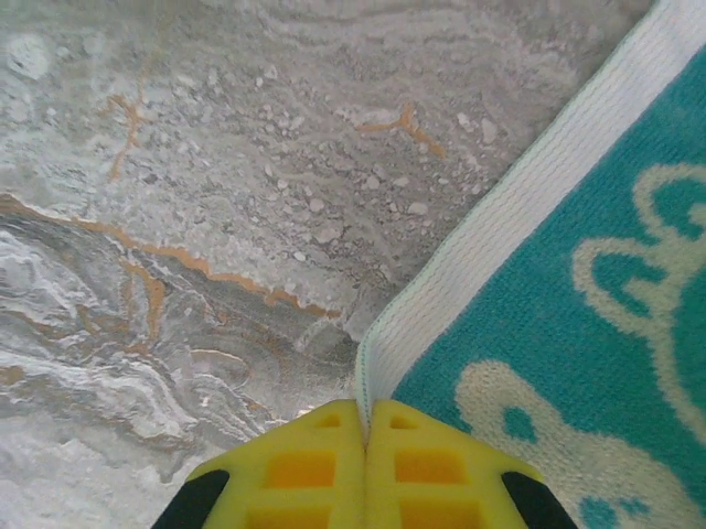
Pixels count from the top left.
### Is pixel (x=82, y=368) more in the foreground than pixel (x=665, y=181)?
Options: Yes | No
No

### Is pixel (x=583, y=112) more in the foreground than pixel (x=194, y=380)?
Options: No | Yes
Yes

### 0.05 m — is pixel (x=418, y=285) closer than that to the camera?
Options: No | Yes
No

### Camera distance of pixel (x=464, y=374)?
Options: 0.204 m | 0.108 m
0.108 m

